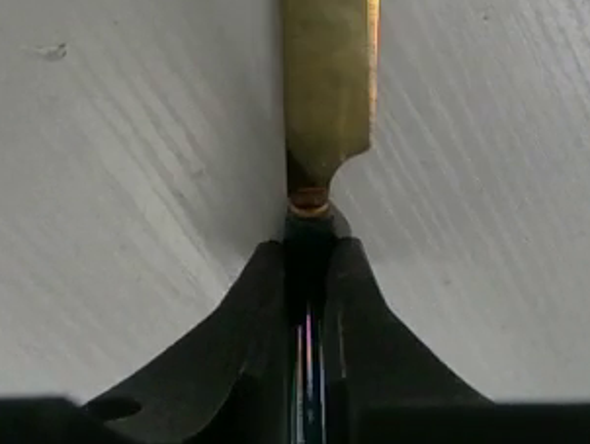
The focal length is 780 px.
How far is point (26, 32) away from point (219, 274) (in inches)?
2.27

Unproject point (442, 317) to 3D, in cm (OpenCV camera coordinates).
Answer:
(3.0, 1.9, 15.8)

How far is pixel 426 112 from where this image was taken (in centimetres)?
13.7

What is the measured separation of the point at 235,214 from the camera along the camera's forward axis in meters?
0.15

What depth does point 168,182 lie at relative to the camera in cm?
14.6

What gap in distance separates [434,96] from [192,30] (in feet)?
0.14

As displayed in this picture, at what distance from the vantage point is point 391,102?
136 mm

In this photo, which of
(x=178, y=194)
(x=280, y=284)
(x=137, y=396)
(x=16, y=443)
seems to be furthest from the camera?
(x=178, y=194)

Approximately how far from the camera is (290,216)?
0.483 feet

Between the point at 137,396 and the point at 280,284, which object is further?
the point at 280,284

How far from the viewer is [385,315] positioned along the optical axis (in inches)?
4.02

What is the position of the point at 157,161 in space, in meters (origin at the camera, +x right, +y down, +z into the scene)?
(-0.025, -0.011, 0.144)

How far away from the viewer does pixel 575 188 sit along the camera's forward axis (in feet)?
0.47

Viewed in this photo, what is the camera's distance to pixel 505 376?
165 millimetres

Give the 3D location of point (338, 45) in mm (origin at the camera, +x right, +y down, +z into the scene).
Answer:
(8, -30, 131)

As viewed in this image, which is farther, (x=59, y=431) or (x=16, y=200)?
(x=16, y=200)

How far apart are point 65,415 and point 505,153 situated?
11.3 centimetres

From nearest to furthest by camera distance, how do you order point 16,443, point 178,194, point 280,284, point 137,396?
1. point 16,443
2. point 137,396
3. point 280,284
4. point 178,194

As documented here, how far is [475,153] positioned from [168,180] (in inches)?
2.25

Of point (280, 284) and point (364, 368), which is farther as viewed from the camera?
point (280, 284)

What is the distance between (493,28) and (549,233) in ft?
0.14

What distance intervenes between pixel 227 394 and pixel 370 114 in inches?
2.81

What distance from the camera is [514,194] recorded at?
14.5cm
